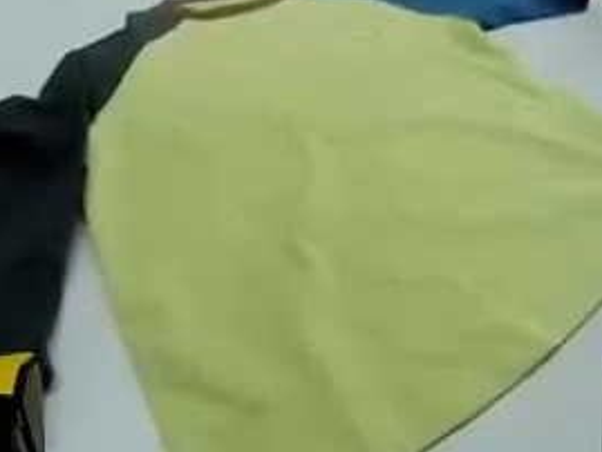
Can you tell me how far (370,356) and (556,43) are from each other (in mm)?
365

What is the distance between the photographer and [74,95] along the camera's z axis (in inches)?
12.34

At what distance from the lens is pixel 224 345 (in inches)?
8.26

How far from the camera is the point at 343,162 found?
0.921 ft

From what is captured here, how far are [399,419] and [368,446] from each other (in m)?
0.02

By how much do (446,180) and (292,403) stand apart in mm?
157

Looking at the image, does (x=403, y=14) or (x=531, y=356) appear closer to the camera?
(x=531, y=356)

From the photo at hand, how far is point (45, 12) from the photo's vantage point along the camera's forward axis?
1.436ft

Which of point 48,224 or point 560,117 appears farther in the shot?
point 560,117

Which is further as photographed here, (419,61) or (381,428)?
(419,61)

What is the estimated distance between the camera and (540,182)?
0.881 feet

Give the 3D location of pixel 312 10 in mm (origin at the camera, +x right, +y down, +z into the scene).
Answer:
(9, -199, 409)

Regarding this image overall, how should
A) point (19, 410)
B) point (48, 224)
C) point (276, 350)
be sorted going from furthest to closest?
point (48, 224)
point (276, 350)
point (19, 410)

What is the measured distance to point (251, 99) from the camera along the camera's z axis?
321 millimetres

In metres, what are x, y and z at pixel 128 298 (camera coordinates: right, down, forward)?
(-0.085, 0.038, 0.224)

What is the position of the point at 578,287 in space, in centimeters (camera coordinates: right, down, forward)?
(14.5, 3.8, 22.1)

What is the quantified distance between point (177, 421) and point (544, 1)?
1.774 ft

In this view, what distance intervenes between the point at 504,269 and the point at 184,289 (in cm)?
16.2

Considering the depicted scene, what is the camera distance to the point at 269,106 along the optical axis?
315 mm

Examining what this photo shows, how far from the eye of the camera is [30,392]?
0.10m

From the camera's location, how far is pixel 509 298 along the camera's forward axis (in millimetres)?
220

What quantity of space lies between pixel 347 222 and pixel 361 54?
0.562 ft

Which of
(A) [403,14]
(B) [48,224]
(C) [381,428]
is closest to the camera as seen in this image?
(C) [381,428]
